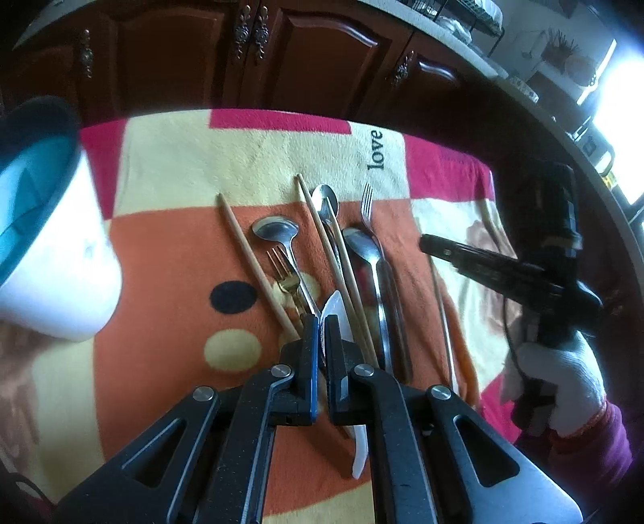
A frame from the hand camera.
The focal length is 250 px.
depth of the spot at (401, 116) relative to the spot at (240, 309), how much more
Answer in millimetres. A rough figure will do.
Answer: 506 millimetres.
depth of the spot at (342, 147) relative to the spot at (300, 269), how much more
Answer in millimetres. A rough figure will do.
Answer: 52 millimetres.
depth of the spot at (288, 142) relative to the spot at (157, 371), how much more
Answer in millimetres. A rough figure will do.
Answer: 104 millimetres.
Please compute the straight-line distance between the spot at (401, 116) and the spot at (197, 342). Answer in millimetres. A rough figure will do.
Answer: Around 841 millimetres.
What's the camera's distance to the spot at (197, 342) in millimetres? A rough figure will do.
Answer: 156 millimetres from the camera.
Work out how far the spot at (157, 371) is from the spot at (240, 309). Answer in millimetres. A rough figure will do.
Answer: About 80 millimetres apart.
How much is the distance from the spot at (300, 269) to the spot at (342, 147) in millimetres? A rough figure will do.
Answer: It comes to 154 millimetres.
